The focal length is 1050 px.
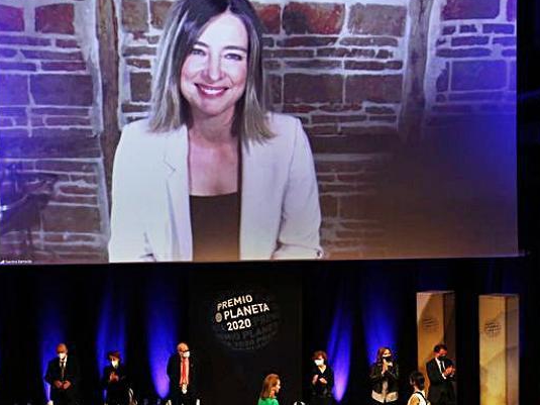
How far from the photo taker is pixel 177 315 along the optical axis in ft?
43.3

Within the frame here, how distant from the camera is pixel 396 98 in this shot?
12.0 metres

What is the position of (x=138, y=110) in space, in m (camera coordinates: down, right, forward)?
(-1.03, -1.47, 11.71)

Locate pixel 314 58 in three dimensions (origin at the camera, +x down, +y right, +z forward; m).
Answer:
(-1.62, 0.50, 11.83)

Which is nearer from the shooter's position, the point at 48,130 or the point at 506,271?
the point at 48,130

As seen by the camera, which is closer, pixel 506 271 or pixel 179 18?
pixel 179 18

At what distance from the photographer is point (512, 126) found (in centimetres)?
1233

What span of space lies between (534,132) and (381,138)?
9.76 feet

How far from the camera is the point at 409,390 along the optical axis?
44.9 feet

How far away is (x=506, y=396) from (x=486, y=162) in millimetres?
2787

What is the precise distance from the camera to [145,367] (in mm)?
13121

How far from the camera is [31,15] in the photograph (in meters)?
11.4

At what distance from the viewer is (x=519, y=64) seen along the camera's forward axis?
533 inches

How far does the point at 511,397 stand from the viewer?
1259 cm

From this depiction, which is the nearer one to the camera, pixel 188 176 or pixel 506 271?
pixel 188 176

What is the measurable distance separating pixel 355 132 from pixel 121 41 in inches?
111

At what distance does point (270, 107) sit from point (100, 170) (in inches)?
79.9

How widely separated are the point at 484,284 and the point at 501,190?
6.38 feet

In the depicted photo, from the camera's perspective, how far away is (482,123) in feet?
40.2

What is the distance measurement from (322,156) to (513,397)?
3.71m

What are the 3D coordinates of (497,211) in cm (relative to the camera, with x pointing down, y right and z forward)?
(11, 263, 1232)
